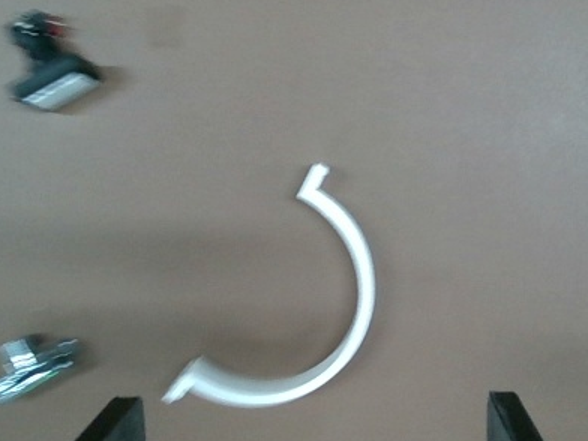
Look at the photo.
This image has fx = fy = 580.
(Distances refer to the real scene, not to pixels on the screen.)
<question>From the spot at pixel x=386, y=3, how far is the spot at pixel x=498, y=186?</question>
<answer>About 15.4 cm.</answer>
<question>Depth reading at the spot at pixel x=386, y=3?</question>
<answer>About 40.0 cm.</answer>
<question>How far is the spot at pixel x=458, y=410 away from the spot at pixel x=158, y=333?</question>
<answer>About 22.7 cm.</answer>
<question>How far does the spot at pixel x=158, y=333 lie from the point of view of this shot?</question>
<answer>About 44.0 cm.</answer>
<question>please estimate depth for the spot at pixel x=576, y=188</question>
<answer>About 40.1 cm.</answer>
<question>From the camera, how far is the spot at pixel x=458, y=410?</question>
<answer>About 42.6 cm.</answer>
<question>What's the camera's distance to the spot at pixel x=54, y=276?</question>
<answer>About 44.3 cm.</answer>
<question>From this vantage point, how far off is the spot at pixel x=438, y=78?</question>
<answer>About 40.2 cm.</answer>
